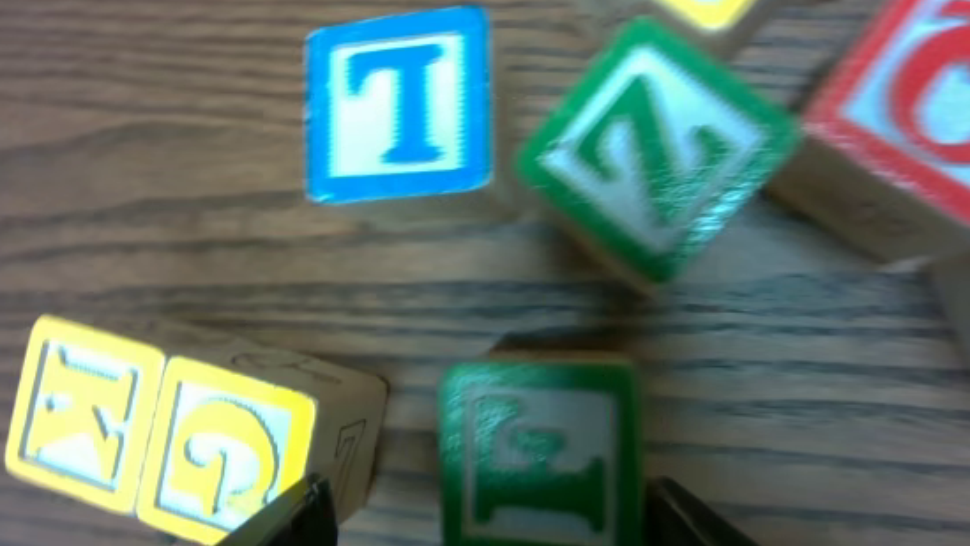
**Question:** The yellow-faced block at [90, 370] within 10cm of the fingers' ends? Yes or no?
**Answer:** yes

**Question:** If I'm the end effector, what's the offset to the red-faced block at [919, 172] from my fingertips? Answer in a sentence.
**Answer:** Shift 5.8cm to the right, 5.5cm up and 0.4cm forward.

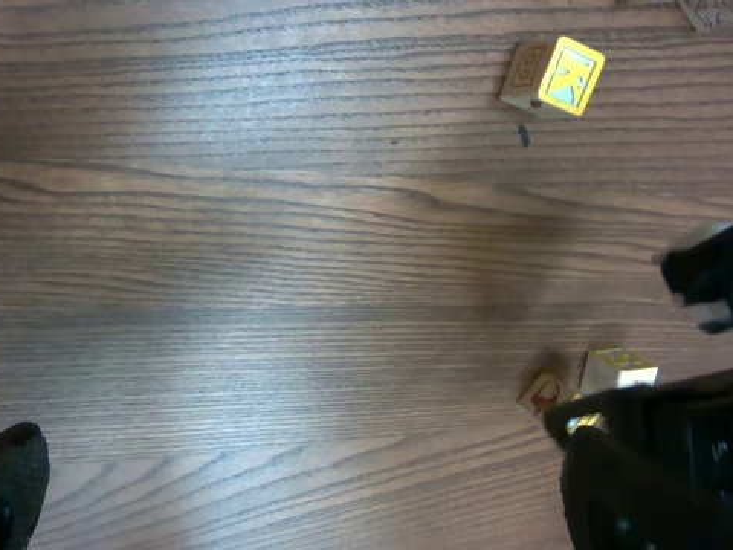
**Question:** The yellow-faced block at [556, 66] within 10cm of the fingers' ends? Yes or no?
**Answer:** no

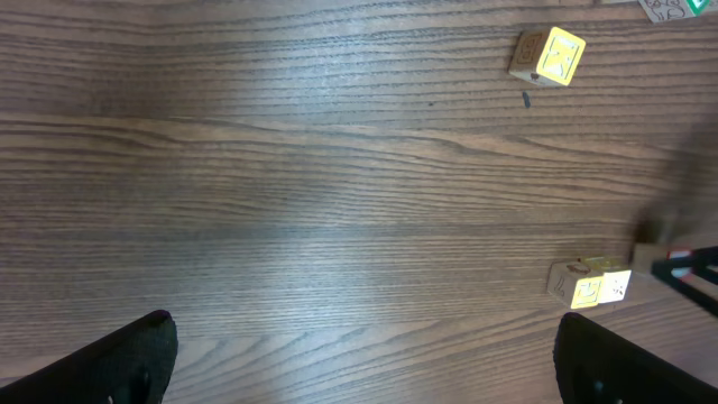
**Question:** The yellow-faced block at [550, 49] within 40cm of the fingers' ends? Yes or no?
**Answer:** yes

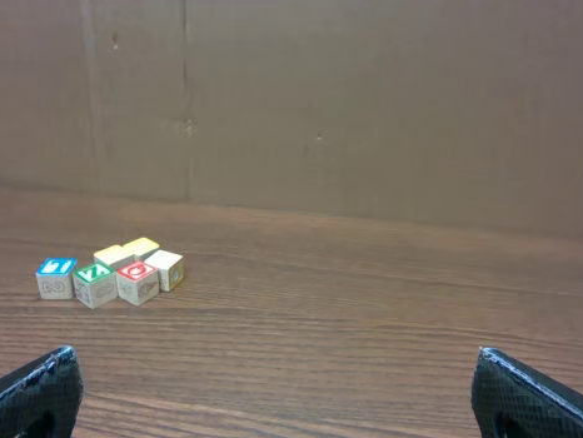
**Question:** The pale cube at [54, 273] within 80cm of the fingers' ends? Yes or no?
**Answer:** yes

